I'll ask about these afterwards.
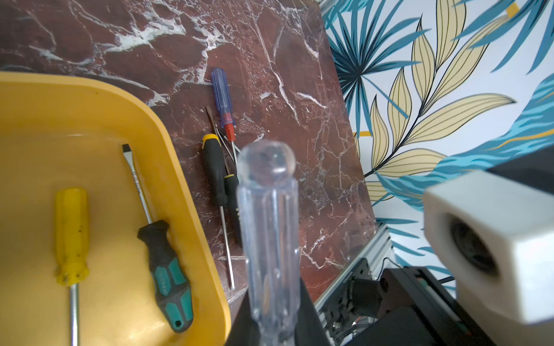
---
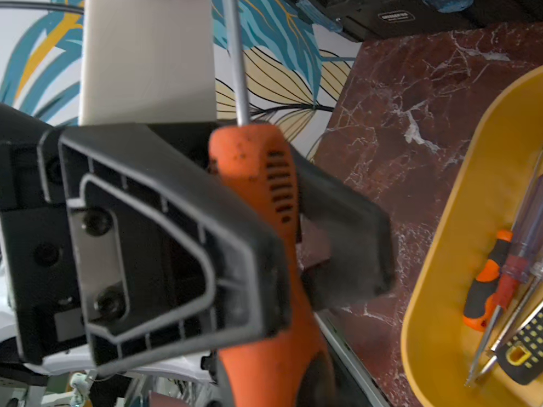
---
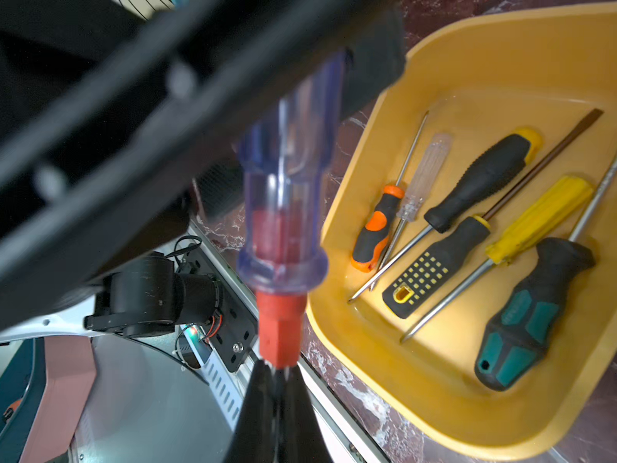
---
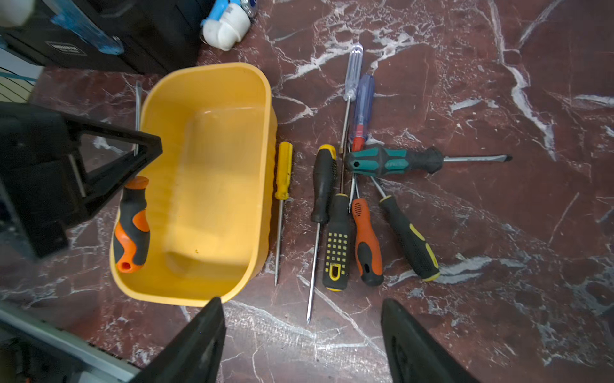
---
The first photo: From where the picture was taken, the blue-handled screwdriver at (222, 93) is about 28.5 cm away.
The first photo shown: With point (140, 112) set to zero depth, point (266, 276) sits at -10.0 cm.
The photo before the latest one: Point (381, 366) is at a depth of 20.4 cm.
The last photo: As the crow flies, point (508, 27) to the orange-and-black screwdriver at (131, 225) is 46.4 cm.
